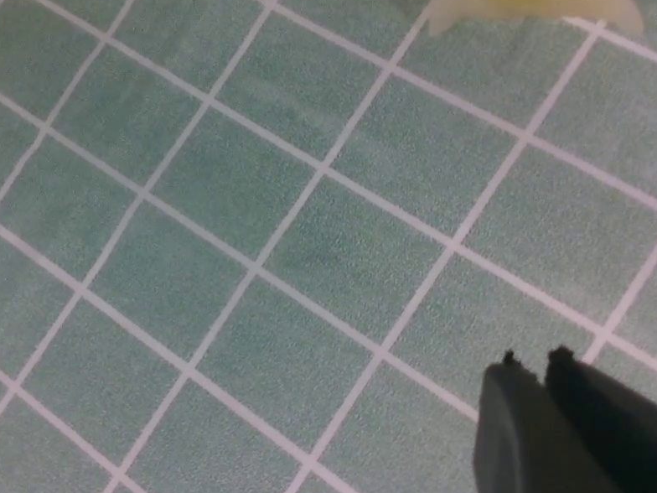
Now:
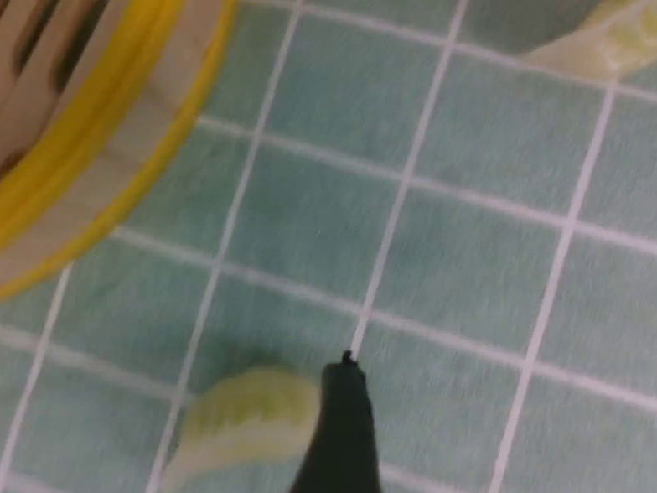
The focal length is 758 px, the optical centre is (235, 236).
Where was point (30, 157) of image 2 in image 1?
out of view
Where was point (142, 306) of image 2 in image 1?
out of view
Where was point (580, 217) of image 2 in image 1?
out of view
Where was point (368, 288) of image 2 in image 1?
out of view
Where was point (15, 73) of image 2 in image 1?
out of view
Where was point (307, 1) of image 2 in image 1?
out of view
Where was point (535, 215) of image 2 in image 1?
out of view
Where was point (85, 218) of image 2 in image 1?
out of view
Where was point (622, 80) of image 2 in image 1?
out of view
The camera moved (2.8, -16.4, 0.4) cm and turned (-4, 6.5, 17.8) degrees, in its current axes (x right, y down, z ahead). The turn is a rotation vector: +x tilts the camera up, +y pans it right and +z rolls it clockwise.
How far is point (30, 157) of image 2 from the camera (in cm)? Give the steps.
In image 1: out of view, so can't triangulate
Depth ≈ 18.8 cm
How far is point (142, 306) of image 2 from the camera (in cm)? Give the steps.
In image 1: out of view, so can't triangulate
Depth ≈ 24.5 cm
